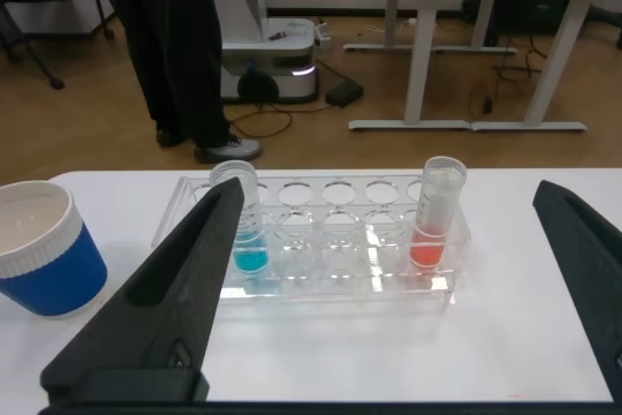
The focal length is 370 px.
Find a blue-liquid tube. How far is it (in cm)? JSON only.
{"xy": [249, 243], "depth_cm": 29.0}
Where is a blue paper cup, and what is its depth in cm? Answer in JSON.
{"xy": [52, 271], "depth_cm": 26.2}
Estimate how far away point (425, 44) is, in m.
1.507
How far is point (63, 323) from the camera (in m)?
0.296
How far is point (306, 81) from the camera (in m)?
1.867
